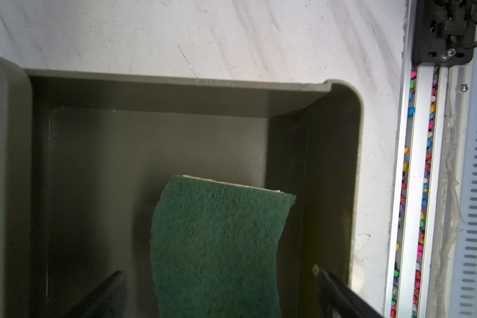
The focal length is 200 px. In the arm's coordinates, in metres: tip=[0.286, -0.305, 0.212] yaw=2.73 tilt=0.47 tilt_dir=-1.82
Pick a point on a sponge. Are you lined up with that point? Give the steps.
Sponge: pixel (217, 225)
Going straight down, the gripper lands at: (224, 277)
Offset right in the picture ≈ -0.003 m
Offset up in the picture ≈ 0.025 m
Picture right, in the arm's axes = (cos(yaw), sin(yaw)) = (cos(2.73), sin(2.73)) = (-0.916, 0.400)
Picture up, in the arm's axes = (-sin(yaw), cos(yaw)) = (-0.400, -0.916)
Move = offset right * picture right + offset up * picture up = -0.003 * (-0.916, 0.400) + 0.025 * (-0.400, -0.916) = (-0.007, -0.024) m
New position = tip + move = (0.286, -0.305) + (-0.007, -0.024) = (0.279, -0.329) m
Length of the move = sqrt((-0.007)^2 + (-0.024)^2) = 0.025 m
Lined up (within 0.02 m)? 0.025 >= 0.02, so no
